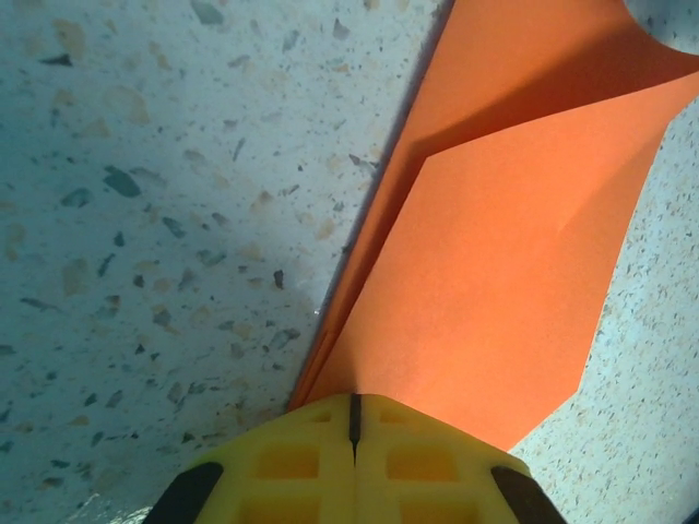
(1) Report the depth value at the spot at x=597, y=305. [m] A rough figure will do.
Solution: around 0.14 metres
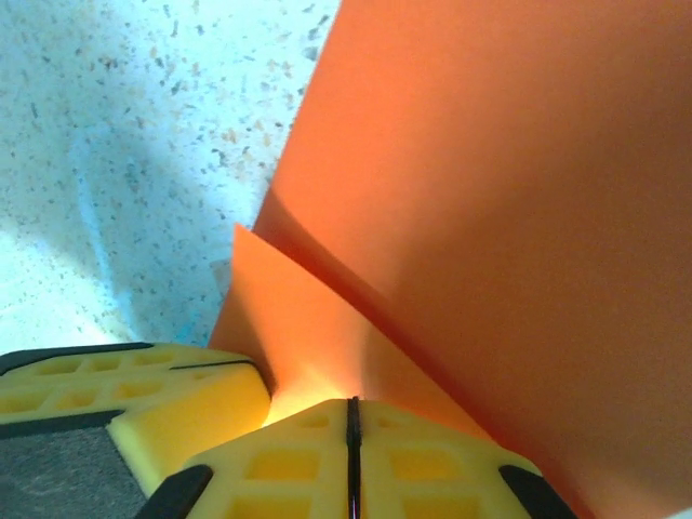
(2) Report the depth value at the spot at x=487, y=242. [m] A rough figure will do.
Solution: around 0.07 metres
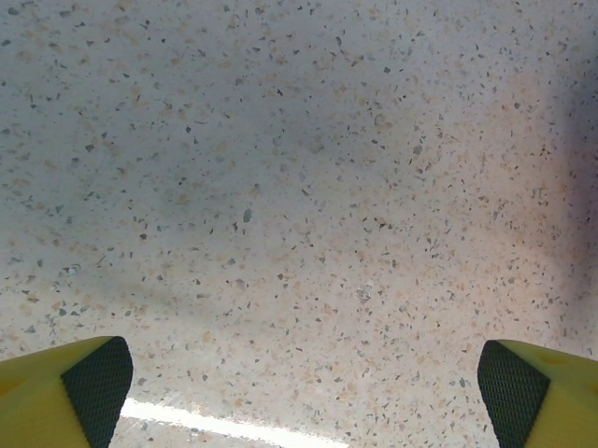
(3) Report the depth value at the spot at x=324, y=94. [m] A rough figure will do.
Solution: around 0.16 metres
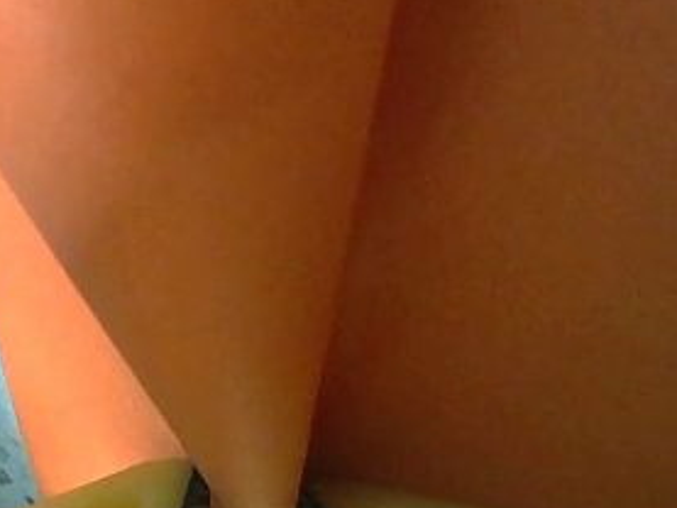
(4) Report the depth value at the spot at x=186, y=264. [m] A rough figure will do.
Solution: around 0.07 metres
